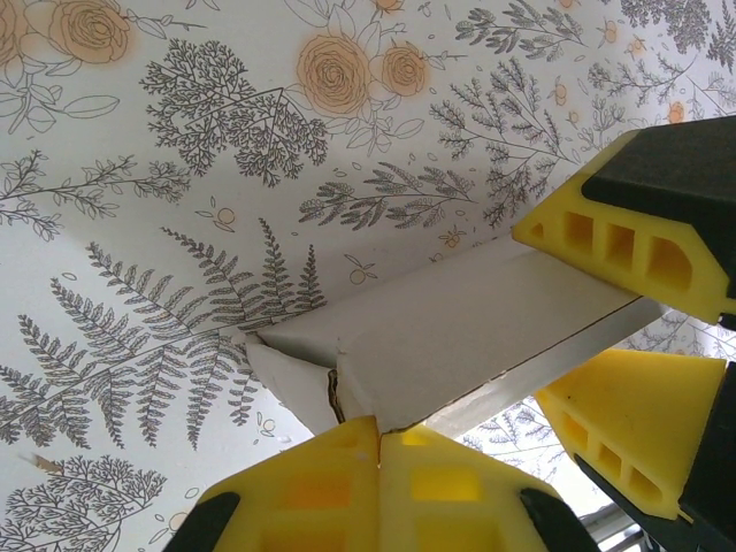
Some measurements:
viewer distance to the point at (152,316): 7.8 inches.
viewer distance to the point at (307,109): 8.7 inches.
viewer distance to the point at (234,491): 2.5 inches.
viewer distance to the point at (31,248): 6.9 inches.
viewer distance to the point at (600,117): 12.4 inches.
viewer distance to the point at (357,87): 9.2 inches.
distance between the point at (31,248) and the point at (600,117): 13.5 inches.
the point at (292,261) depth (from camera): 8.8 inches.
